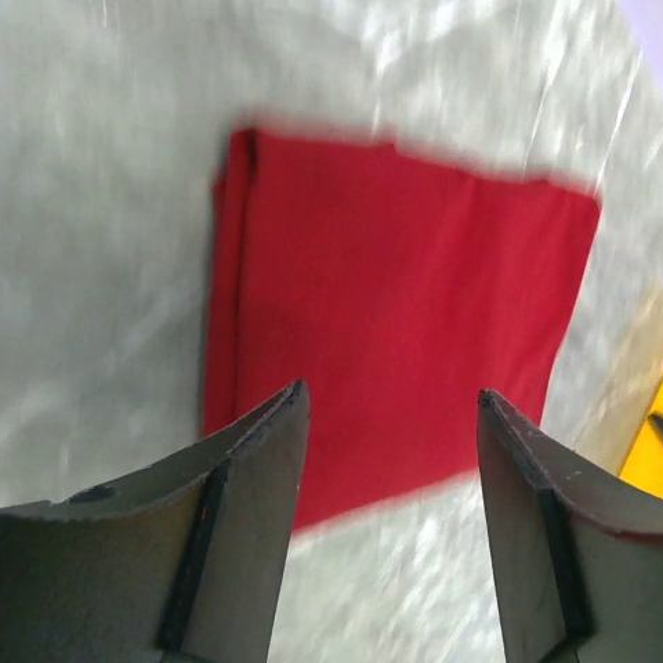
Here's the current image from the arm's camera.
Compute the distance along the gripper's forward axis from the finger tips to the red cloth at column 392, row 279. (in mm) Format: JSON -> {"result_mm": 135}
